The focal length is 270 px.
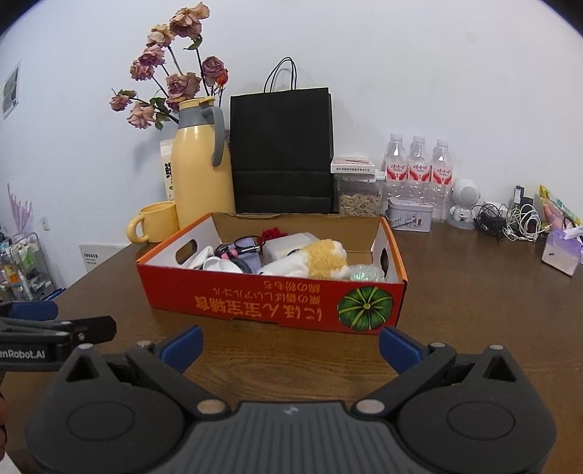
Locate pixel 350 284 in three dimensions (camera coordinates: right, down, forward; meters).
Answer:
(0.057, 0.021, 0.261)

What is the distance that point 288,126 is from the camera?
0.577m

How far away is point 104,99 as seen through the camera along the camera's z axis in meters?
0.718

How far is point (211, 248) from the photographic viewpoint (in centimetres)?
37.9

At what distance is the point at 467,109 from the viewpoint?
53.1 centimetres

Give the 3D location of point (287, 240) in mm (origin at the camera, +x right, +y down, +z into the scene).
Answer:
(-8, -36, 432)

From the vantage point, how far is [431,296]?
35.1 centimetres

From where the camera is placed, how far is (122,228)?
952 mm

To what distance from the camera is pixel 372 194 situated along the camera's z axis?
58.9 centimetres

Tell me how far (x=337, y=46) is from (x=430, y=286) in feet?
2.086

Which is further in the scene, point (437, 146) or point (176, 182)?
point (437, 146)

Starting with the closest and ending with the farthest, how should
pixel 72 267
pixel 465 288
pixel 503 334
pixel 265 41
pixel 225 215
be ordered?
pixel 503 334 → pixel 465 288 → pixel 225 215 → pixel 265 41 → pixel 72 267

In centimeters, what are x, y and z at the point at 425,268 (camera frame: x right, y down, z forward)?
(22.8, 1.0, 42.7)

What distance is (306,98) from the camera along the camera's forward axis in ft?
1.752

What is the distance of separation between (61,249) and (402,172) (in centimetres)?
168.4

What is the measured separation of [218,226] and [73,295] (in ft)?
1.050

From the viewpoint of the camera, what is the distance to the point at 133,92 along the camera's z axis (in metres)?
0.553

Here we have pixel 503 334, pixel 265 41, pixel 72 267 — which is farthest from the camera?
pixel 72 267

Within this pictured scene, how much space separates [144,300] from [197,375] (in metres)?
0.186

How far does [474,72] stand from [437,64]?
4.57 inches

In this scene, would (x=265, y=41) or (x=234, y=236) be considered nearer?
(x=234, y=236)

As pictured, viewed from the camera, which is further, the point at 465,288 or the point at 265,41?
the point at 265,41

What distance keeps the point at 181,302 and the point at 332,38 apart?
72.1cm
